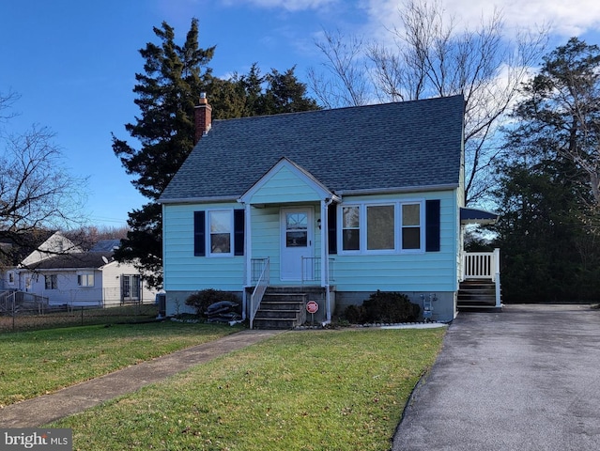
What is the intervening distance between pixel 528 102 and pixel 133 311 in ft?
78.3

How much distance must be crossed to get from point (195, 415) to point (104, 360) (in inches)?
150

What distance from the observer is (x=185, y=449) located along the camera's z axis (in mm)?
4091

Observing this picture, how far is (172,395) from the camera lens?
18.7 ft

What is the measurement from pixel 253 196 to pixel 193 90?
43.7ft

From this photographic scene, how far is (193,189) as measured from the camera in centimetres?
1536

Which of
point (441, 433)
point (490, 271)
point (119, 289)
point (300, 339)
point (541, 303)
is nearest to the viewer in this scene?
point (441, 433)

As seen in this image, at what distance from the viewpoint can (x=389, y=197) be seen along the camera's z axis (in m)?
13.6

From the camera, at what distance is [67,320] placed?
1849 centimetres

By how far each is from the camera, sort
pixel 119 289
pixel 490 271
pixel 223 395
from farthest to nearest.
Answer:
pixel 119 289 → pixel 490 271 → pixel 223 395

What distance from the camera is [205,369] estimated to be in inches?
281

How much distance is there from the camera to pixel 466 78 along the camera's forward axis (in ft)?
87.6

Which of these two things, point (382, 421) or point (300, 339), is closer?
point (382, 421)

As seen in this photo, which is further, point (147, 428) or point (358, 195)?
point (358, 195)

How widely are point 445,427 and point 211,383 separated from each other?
2.94 metres

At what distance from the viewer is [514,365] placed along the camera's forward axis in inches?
287

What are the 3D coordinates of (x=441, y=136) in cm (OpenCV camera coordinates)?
(420, -263, 1460)

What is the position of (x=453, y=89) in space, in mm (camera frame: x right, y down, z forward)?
(8354, -7406, 26890)

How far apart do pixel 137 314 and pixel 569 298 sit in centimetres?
2057

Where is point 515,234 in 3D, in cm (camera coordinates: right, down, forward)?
(1108, 46, 2528)

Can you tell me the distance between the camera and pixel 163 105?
24.6m

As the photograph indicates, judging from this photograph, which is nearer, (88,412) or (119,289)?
(88,412)

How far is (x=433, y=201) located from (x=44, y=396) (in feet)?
33.1
